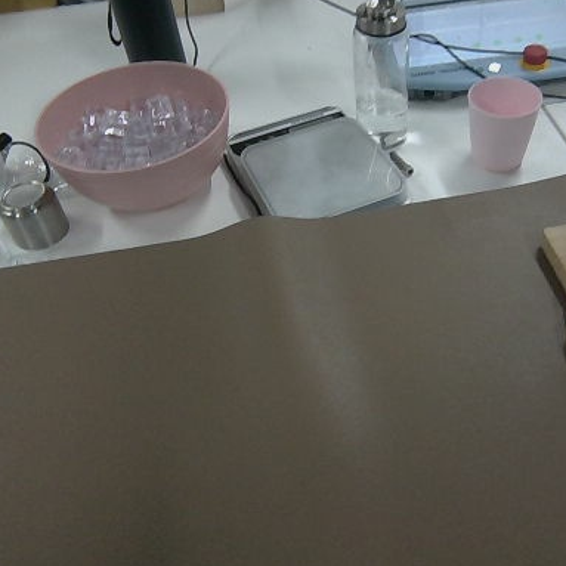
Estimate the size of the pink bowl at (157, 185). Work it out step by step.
Physical size ≈ 18.8 cm
Edge pixels: (36, 136), (225, 136)
Size in the image = 225 - 36 = 189 px
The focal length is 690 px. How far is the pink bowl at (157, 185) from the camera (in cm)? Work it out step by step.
Depth = focal length * physical size / size in the image = 690 * 18.8 / 189 = 68.6 cm
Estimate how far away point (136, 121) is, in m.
0.730
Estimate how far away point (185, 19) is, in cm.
104.2
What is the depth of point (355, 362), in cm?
46.5
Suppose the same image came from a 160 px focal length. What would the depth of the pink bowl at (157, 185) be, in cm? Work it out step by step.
Depth = focal length * physical size / size in the image = 160 * 18.8 / 189 = 15.9 cm
